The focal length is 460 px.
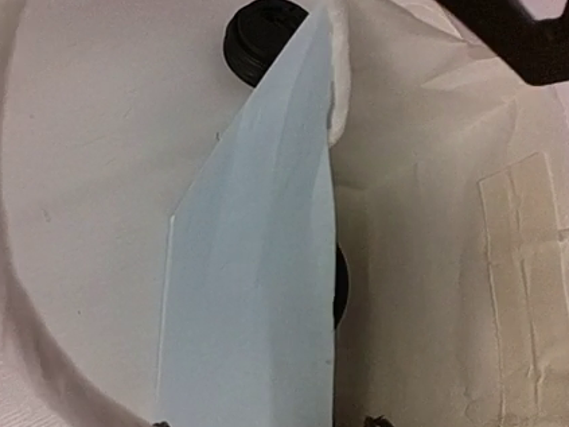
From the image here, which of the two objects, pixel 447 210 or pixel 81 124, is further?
pixel 81 124

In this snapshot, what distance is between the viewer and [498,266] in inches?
7.59

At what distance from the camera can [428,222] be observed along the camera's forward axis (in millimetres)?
241

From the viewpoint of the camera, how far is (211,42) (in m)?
0.434

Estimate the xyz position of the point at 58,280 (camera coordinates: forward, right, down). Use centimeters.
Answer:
(31.3, -16.7, 5.0)

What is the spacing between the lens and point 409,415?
0.757ft

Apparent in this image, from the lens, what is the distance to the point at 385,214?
0.277 m

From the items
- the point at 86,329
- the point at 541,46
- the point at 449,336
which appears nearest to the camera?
the point at 541,46

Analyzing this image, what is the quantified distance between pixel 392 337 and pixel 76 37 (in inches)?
14.37

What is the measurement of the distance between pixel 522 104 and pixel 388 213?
111 millimetres

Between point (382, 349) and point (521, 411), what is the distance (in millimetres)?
104

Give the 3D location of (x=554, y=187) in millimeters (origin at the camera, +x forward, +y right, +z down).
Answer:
(169, 112, -10)

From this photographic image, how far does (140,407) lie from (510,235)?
273 millimetres

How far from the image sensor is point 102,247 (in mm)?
334

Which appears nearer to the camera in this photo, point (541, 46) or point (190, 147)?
point (541, 46)

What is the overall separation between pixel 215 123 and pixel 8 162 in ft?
0.602

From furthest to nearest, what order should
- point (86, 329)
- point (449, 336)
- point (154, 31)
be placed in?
point (154, 31) > point (86, 329) > point (449, 336)

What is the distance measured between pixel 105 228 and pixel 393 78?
241mm

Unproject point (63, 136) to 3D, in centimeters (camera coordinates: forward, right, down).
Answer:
(34.6, -18.0, -6.3)

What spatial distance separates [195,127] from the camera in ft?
1.307

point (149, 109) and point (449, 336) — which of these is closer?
point (449, 336)

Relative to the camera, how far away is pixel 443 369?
0.707ft

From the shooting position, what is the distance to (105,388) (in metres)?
0.303
